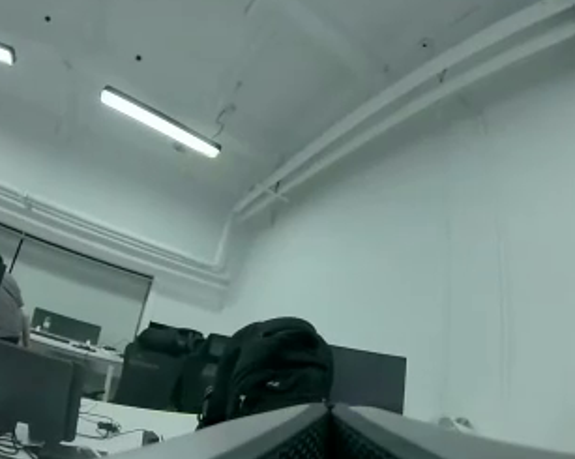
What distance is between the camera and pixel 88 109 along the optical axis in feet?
9.57

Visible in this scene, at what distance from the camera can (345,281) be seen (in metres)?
1.98

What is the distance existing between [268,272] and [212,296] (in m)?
1.25

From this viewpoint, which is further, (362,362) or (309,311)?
(309,311)

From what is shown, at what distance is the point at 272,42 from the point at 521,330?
2.59 metres

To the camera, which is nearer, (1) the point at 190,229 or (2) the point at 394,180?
(2) the point at 394,180

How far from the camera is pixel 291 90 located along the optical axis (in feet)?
8.44

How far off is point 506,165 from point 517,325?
0.87m

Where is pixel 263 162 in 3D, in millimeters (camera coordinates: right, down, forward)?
(-289, -794, 3335)

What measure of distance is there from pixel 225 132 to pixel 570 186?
3.00 m

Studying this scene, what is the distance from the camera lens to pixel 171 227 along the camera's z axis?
3.38 m

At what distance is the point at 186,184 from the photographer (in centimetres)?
360.9

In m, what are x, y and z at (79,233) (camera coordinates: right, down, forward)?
(-2.377, -0.015, 2.920)

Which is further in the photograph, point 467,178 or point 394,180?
point 394,180

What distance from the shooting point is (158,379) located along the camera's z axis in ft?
6.76

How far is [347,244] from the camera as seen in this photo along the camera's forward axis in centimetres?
214.4

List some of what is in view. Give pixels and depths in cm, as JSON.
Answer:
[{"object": "backpack", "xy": [270, 362], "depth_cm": 61.3}]

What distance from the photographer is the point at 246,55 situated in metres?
2.33
